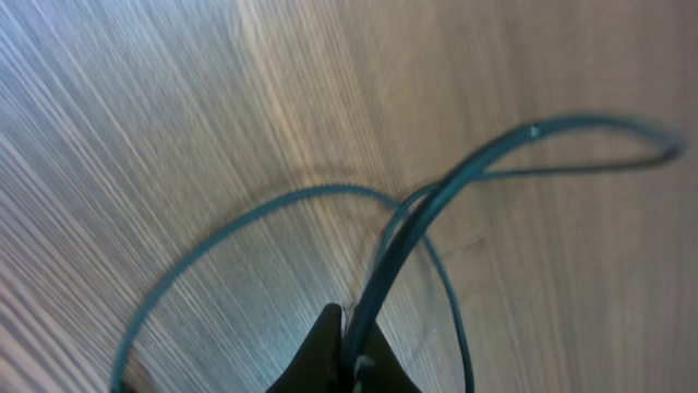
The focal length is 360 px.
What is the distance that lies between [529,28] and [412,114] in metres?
0.089

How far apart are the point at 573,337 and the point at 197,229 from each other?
304 millimetres

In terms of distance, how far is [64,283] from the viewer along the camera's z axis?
152 millimetres

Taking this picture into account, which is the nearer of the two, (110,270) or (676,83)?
(110,270)

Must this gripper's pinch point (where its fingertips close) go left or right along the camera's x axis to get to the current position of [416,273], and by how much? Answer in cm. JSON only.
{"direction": "right", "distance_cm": 4.2}

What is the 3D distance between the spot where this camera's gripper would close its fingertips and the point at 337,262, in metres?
0.101

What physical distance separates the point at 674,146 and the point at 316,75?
294mm

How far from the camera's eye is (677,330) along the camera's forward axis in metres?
0.349

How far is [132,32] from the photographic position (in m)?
0.139

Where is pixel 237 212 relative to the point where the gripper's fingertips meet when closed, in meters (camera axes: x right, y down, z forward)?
(-0.053, -0.027, 0.075)

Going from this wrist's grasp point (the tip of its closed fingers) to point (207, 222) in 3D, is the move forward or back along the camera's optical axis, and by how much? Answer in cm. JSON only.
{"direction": "forward", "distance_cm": 7.1}

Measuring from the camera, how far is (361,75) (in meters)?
0.175

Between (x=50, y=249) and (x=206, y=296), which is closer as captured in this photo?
(x=50, y=249)

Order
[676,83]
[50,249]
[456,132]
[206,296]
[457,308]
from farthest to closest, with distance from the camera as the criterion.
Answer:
[676,83], [457,308], [456,132], [206,296], [50,249]

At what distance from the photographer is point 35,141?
136mm

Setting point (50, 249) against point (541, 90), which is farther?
point (541, 90)

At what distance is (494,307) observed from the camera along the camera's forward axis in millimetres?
249

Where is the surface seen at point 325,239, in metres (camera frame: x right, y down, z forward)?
(-0.013, 0.022, 0.190)

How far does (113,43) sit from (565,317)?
1.114 ft

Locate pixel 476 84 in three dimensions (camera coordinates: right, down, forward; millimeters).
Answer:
(71, -64, 199)

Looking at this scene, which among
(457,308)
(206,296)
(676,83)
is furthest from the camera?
(676,83)

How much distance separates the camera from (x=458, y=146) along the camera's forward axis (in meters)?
0.205

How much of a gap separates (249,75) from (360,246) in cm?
10.4

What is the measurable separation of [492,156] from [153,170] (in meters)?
0.184

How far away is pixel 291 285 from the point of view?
0.623 feet

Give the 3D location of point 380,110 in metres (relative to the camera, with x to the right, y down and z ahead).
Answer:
(0.016, -0.045, 0.183)

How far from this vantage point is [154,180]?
0.506 ft
